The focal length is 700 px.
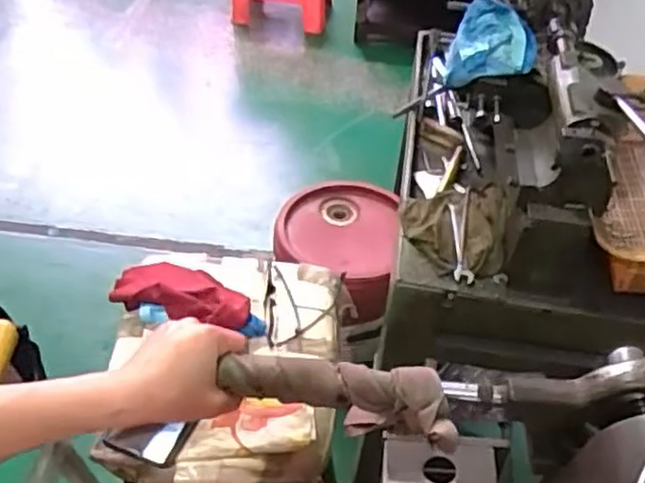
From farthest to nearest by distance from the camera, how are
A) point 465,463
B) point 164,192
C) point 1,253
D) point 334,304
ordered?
1. point 164,192
2. point 1,253
3. point 334,304
4. point 465,463

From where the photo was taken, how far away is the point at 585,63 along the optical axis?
890 millimetres

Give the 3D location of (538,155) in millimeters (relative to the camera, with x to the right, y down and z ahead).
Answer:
(279, -111, 896)

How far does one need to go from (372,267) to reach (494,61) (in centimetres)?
53.9

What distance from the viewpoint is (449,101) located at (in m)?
1.255

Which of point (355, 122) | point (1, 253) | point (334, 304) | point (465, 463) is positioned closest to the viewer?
point (465, 463)

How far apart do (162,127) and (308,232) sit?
1.203 metres

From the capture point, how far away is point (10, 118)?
2.476m

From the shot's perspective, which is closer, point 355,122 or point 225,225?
point 225,225

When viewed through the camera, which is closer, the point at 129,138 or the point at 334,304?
the point at 334,304

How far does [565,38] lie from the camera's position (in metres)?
0.965

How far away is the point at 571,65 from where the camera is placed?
88.6cm

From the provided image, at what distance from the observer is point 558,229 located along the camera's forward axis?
854 mm

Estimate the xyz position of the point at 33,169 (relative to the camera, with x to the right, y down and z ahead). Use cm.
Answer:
(-90.9, -22.4, 228.0)

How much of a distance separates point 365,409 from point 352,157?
1.811 metres

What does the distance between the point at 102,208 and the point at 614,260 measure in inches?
61.68

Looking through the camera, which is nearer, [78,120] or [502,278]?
[502,278]

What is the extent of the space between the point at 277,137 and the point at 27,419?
2087 millimetres

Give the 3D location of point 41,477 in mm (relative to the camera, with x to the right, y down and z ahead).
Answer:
(-350, 294, 881)

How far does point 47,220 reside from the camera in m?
2.001

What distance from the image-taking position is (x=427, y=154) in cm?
119.2

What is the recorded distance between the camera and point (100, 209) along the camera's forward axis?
205.8cm

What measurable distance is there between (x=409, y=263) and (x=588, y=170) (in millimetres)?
249
